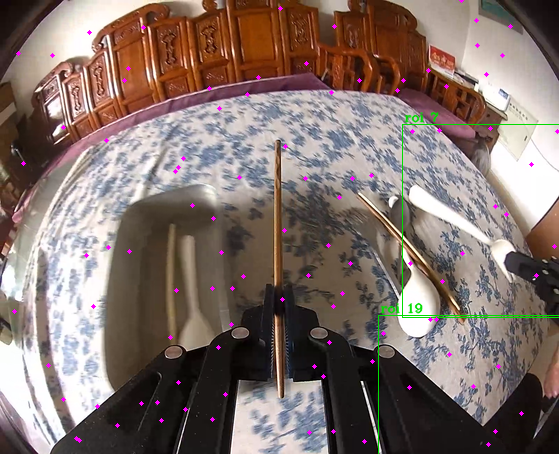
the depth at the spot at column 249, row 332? 7.8cm
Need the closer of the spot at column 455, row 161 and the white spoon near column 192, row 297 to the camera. the white spoon near column 192, row 297
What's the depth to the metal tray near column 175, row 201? 22.5cm
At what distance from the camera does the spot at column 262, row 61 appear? 86.0cm
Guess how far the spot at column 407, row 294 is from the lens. 17.8cm
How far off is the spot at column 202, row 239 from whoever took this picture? 23.9cm
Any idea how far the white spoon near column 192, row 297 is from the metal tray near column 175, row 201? 11.0cm
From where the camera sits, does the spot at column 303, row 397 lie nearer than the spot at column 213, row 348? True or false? false
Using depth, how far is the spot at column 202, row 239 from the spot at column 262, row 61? 113.1cm
